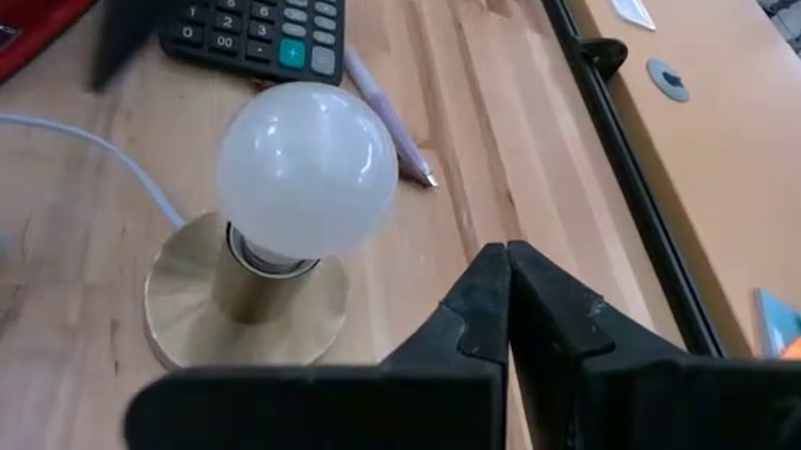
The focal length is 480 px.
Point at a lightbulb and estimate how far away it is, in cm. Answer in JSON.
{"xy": [307, 154], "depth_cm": 14.5}
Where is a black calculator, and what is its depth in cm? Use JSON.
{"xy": [258, 34], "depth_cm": 32.7}
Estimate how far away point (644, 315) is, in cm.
39.0
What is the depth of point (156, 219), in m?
0.25
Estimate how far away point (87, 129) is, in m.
0.26
